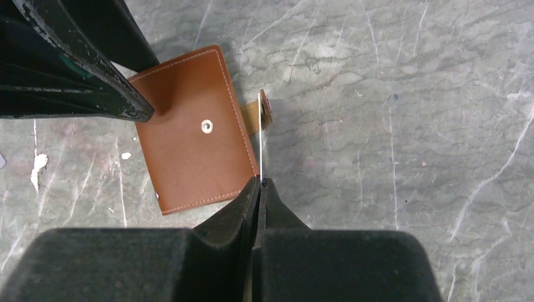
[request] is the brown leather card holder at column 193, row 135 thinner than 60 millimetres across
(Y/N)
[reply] N
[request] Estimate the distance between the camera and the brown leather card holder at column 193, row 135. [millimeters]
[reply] 193 millimetres
